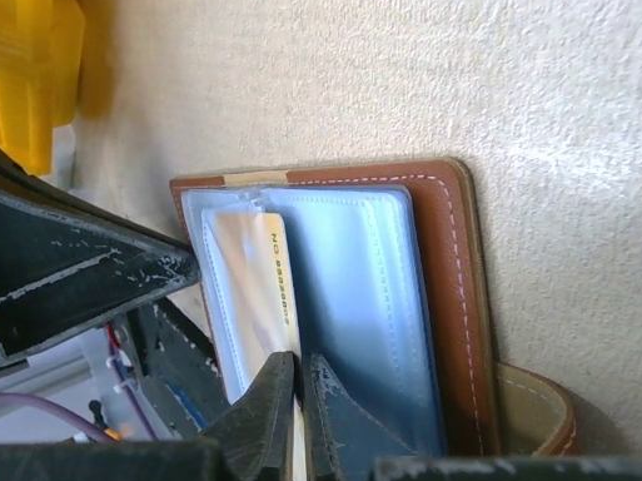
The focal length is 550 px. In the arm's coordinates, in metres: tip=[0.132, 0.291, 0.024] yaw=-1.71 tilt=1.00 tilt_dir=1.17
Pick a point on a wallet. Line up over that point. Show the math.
Wallet: at (506, 407)
Where the gripper would land: (349, 347)
Gap right in the picture ~ 0.051 m
Gap up in the picture ~ 0.021 m (measured in the arm's xy plane; from this camera angle, the point appears below the landing spot)
Picture right, in the arm's axes = (cos(yaw), sin(yaw)) = (cos(-1.71), sin(-1.71)) = (-0.139, -0.990)
Picture up, in the arm's axes = (-sin(yaw), cos(yaw)) = (0.990, -0.139)
Move = gap right * picture right + gap up * picture up = 0.051 * (-0.139, -0.990) + 0.021 * (0.990, -0.139) = (0.014, -0.053) m
Target = tip + move = (0.132, 0.291) + (0.014, -0.053) = (0.146, 0.238) m
Distance to move = sqrt(0.014**2 + (-0.053)**2) = 0.055 m
Lined up to begin with (within 0.02 m)? 0.055 >= 0.02, so no
